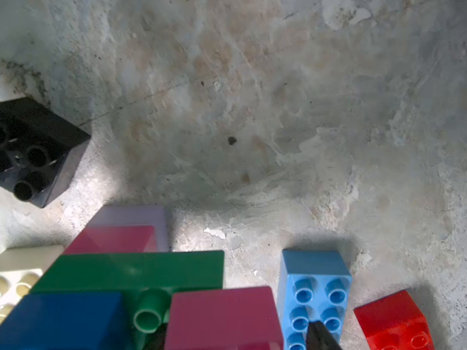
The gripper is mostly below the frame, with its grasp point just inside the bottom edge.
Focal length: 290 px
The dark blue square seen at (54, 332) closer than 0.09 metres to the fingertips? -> yes
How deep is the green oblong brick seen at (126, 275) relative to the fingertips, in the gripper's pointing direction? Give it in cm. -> roughly 1.1 centimetres
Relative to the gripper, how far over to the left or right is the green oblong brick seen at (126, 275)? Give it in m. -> left by 0.038 metres
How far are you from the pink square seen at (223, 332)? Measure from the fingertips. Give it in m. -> roughly 0.022 metres
